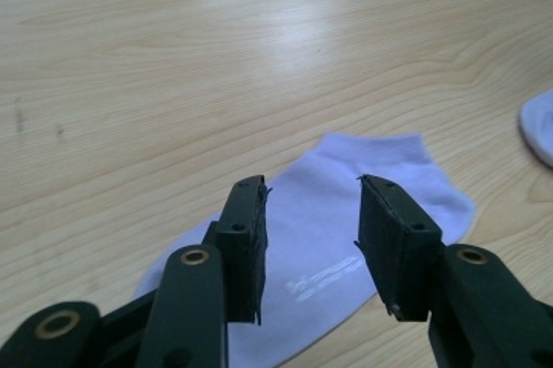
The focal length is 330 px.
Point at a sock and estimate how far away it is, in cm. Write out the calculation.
Position in the image: (318, 279)
Edge pixels: (275, 178), (363, 301)
Size in pixels = sqrt((363 - 275)**2 + (301 - 178)**2) = 151 px
Physical size ~ 7.8 cm
Depth = focal length * physical size / size in pixels = 330 * 7.8 / 151 = 17.0 cm
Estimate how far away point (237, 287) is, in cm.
7.7
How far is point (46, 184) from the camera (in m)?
0.178
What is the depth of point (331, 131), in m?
0.215
